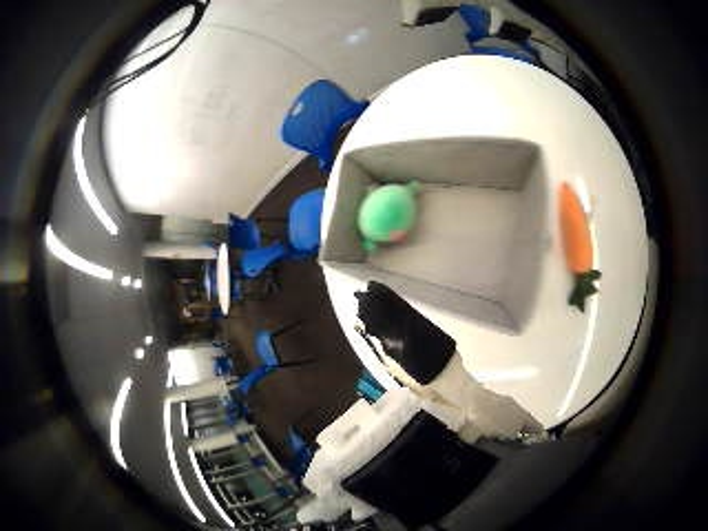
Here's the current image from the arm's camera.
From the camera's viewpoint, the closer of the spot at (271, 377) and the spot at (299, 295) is the spot at (299, 295).
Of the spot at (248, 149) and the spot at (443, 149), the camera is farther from the spot at (248, 149).
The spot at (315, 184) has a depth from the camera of 2.06m.
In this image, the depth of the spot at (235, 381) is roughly 3.91m.
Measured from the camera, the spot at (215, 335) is 5.03m away.
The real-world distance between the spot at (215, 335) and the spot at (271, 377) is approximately 4.43m.
